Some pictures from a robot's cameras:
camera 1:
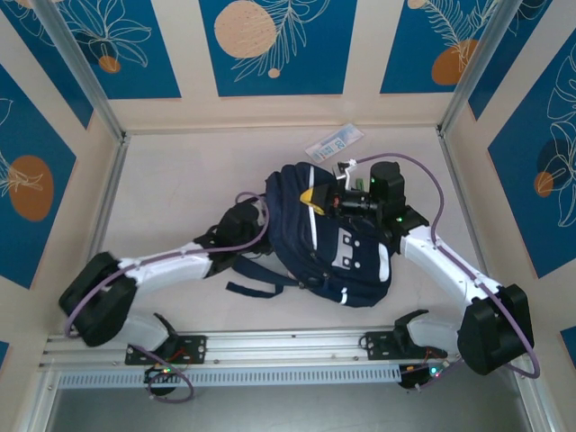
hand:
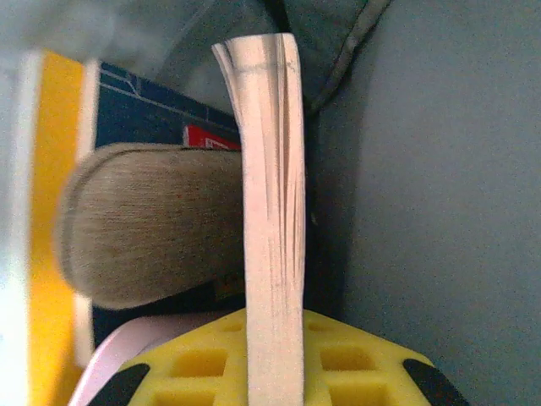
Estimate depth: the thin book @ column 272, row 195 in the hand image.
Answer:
60 millimeters
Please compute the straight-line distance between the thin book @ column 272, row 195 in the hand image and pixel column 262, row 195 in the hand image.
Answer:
2 millimeters
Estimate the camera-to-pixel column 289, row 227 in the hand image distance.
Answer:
60 millimeters
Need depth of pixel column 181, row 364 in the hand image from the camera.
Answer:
65 millimeters
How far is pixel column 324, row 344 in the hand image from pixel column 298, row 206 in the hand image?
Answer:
31 millimeters
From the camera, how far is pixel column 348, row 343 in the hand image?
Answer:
71 millimeters
